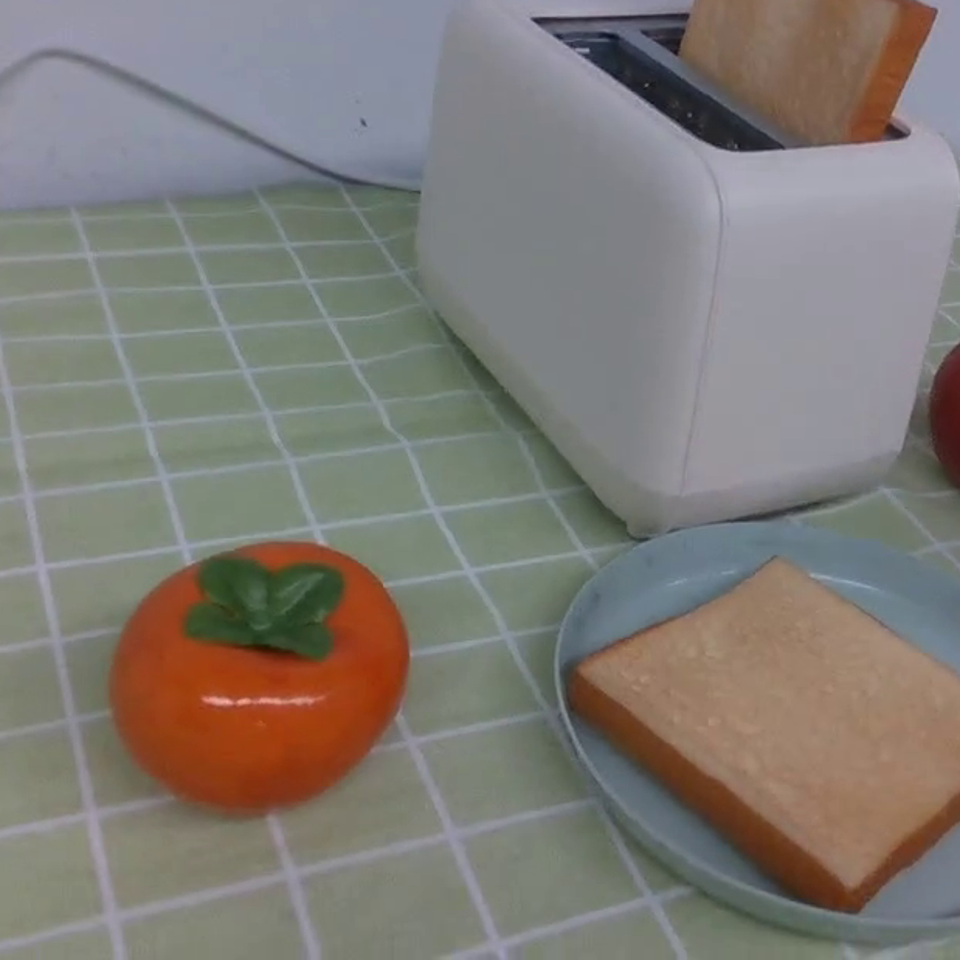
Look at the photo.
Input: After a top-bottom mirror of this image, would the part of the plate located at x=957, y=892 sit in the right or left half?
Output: Right
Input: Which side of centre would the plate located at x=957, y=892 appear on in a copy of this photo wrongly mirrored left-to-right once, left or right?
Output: Left
